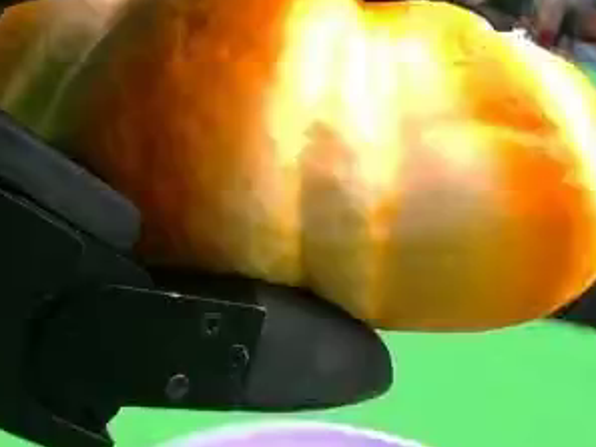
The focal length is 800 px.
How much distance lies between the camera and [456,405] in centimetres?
39.9

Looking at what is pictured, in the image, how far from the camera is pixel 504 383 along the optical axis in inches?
17.23

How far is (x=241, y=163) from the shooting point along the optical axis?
98mm

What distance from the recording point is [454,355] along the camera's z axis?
1.487 ft

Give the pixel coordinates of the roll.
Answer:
(336,145)

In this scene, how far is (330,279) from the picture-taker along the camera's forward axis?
0.105 m

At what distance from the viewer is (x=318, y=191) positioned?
0.333 feet

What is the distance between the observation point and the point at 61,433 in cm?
9.2

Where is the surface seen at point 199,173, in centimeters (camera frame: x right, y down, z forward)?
(-1.2, -0.6, 9.9)

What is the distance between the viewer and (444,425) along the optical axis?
1.246 feet
